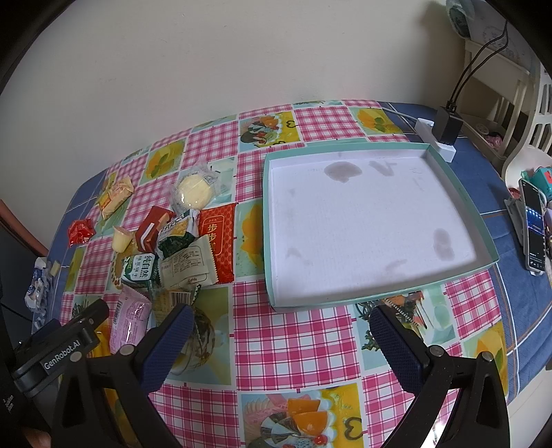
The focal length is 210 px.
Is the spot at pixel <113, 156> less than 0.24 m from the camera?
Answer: no
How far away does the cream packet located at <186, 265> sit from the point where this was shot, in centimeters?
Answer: 23 cm
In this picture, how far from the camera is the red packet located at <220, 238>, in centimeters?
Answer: 26 cm
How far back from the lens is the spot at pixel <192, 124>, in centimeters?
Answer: 45 cm
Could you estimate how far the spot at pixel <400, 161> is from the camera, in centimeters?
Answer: 30 cm
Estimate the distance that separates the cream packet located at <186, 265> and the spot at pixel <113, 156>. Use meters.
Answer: 0.56 m
